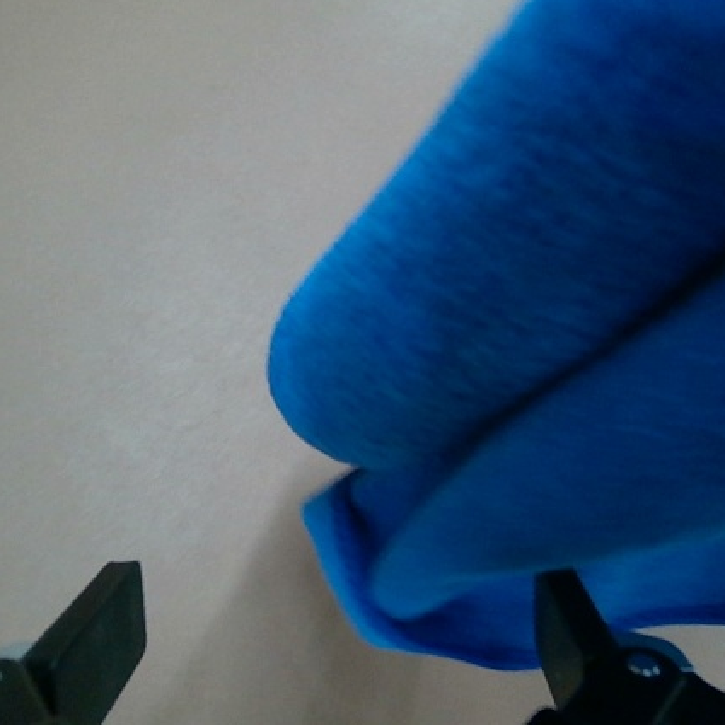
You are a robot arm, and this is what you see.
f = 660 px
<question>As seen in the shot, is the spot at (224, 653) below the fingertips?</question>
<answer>yes</answer>
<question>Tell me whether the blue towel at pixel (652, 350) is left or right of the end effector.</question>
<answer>right</answer>
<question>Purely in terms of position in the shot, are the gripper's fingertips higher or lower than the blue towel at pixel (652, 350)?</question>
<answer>lower</answer>
